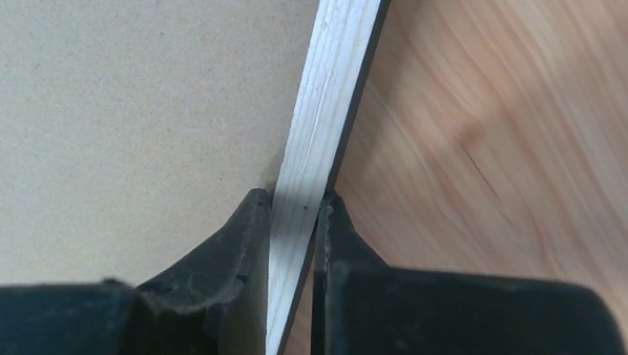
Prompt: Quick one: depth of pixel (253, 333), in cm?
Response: 9.7 centimetres.

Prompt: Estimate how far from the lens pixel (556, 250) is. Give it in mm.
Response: 141 millimetres.

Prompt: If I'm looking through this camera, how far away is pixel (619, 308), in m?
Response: 0.143 metres.

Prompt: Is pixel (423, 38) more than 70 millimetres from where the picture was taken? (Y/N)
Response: Y.

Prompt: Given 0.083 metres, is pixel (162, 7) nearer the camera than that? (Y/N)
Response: N.

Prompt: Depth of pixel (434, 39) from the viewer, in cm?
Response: 12.5 centimetres.

